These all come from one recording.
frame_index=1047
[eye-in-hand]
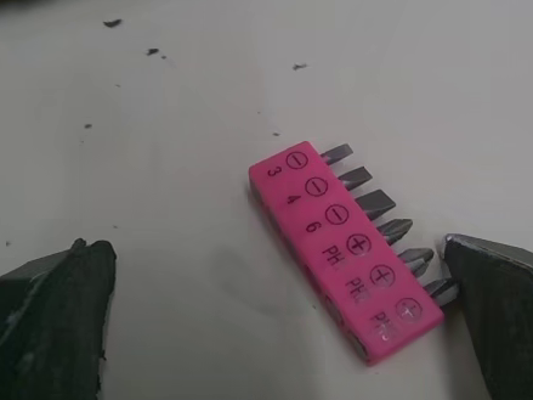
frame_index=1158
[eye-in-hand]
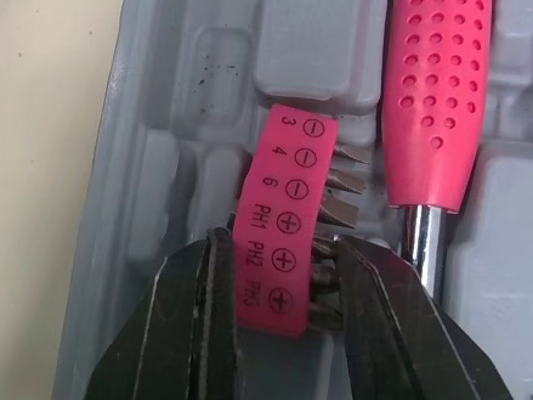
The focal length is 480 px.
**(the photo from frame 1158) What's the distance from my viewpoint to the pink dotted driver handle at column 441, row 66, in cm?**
Roughly 9.7 cm.

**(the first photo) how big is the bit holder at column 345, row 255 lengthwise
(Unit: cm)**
Roughly 4.6 cm.

